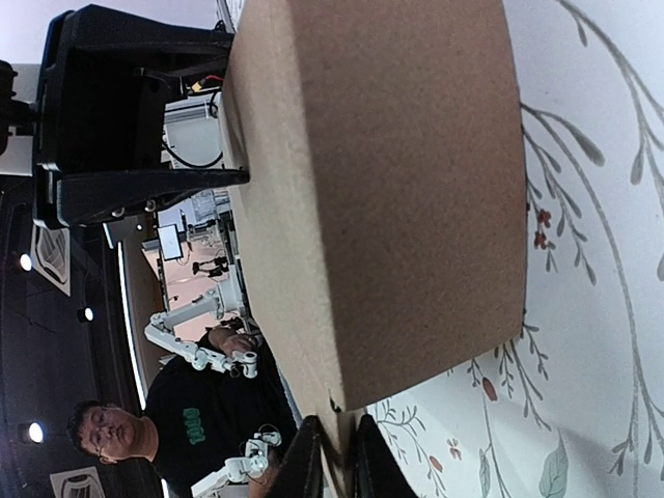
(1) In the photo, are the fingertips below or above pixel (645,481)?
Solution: Above
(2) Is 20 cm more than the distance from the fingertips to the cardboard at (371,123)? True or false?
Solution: True
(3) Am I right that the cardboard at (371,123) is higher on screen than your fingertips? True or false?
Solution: True
